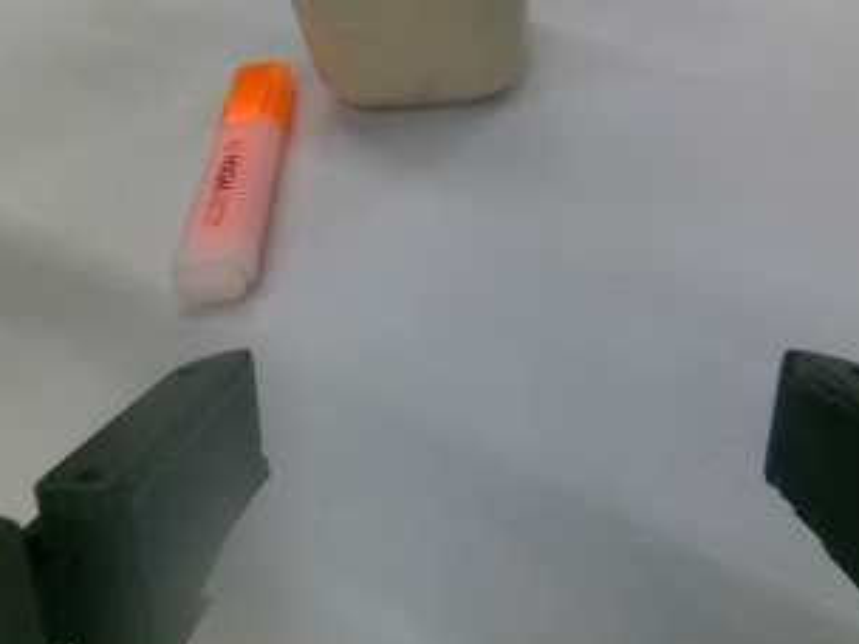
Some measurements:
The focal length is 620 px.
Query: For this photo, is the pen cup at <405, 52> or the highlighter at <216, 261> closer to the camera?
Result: the highlighter
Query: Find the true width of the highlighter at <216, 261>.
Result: approximately 2.4 centimeters
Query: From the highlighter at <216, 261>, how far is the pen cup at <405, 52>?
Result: approximately 9.7 centimeters
